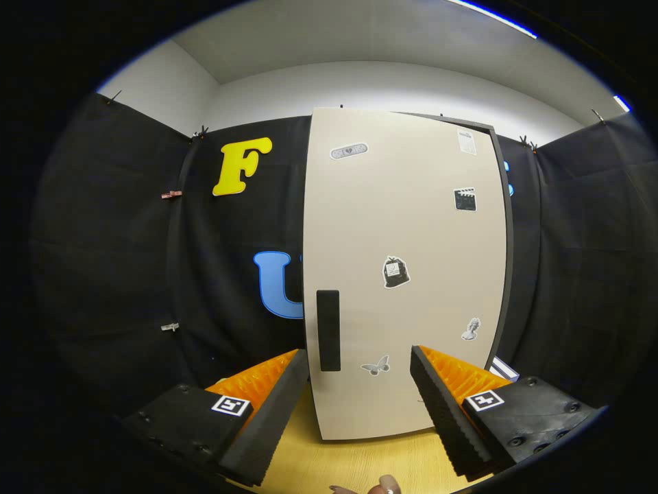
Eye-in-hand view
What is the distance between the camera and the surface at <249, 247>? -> 33.7 inches
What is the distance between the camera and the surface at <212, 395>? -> 2.7 inches
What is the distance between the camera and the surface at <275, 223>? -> 33.2 inches
